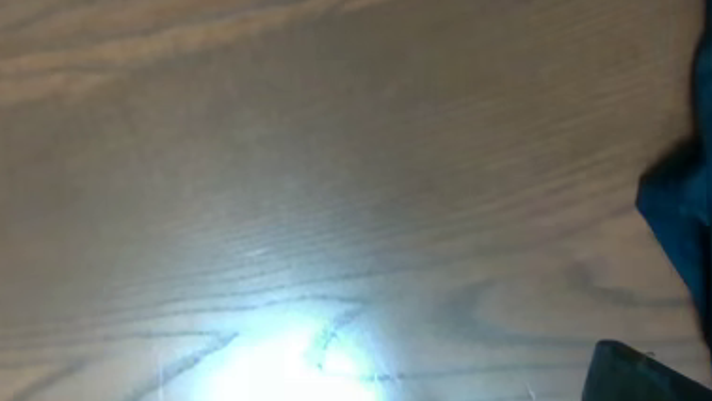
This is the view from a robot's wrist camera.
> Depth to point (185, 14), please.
about 0.372 m
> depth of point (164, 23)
about 0.373 m
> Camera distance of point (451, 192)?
about 0.381 m
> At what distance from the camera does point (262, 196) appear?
about 0.386 m
